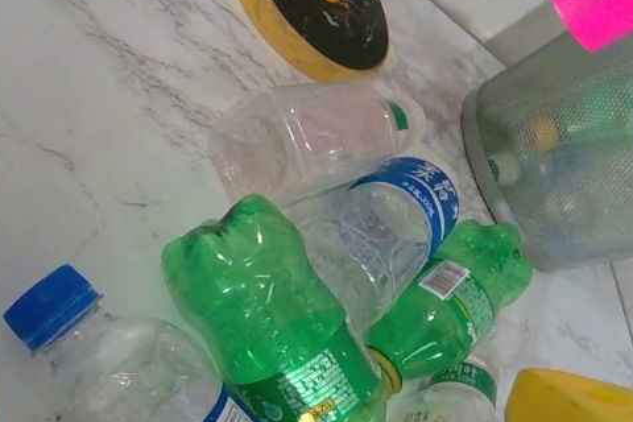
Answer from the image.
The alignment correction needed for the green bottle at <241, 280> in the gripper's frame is 0.3 cm to the left and 5.0 cm down.
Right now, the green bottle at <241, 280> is 11.9 cm from the gripper tips.
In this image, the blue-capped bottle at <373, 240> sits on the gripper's right.
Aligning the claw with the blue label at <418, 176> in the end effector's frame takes 9.9 cm to the right and 4.8 cm down.
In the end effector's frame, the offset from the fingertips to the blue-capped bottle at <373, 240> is 6.3 cm to the right, 6.0 cm down and 15.8 cm forward.
